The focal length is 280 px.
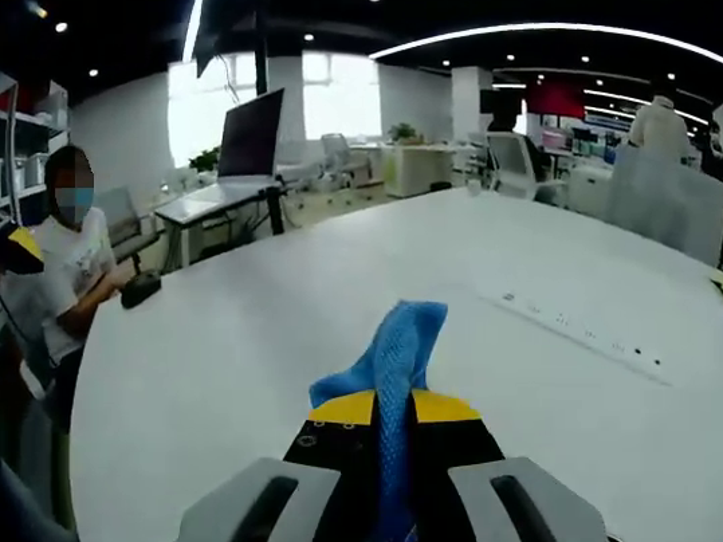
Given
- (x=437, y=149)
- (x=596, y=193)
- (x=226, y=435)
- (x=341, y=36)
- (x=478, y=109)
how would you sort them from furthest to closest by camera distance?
(x=478, y=109) → (x=341, y=36) → (x=437, y=149) → (x=596, y=193) → (x=226, y=435)

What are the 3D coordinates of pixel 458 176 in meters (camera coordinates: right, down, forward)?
(1.592, -1.579, 4.341)

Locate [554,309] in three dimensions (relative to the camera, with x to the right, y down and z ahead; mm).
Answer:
(256, 52, 312)

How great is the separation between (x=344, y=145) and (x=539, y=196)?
2.980m

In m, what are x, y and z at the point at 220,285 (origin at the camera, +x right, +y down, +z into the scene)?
(-0.243, 0.025, 0.447)

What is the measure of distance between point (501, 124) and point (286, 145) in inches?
144.29

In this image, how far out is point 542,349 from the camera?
256 mm

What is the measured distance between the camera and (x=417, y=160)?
348.2 centimetres

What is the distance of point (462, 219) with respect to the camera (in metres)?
0.657

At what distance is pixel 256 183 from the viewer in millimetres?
654

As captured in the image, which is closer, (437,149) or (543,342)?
(543,342)

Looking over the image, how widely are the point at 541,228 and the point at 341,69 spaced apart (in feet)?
17.091

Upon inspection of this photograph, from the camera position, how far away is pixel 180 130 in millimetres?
3186

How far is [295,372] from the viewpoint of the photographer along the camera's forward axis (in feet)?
0.886

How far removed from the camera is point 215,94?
3274 mm

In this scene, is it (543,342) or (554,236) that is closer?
(543,342)

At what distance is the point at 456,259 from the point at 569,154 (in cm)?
251.3

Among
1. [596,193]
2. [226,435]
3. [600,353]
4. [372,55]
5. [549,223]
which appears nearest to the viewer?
[226,435]

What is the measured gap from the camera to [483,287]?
380mm

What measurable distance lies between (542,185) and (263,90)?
67.55 inches

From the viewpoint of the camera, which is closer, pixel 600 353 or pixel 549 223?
pixel 600 353

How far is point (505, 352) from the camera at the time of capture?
0.264 m

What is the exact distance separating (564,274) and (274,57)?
511.3 cm
